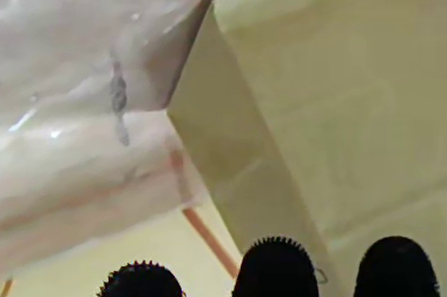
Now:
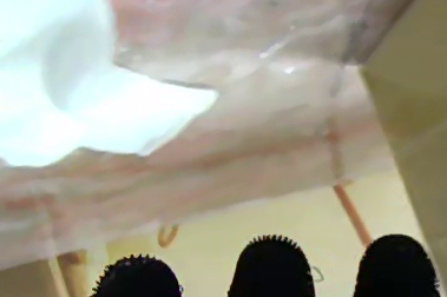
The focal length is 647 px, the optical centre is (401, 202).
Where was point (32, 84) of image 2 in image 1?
out of view
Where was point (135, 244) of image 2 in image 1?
out of view
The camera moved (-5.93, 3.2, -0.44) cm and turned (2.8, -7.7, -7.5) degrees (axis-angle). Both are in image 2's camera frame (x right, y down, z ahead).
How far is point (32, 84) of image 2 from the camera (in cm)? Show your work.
Same point in image 1: out of view, so can't triangulate
Depth by eye ≈ 25.2 cm
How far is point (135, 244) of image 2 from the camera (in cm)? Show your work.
Same point in image 1: out of view, so can't triangulate
Depth by eye ≈ 58.0 cm
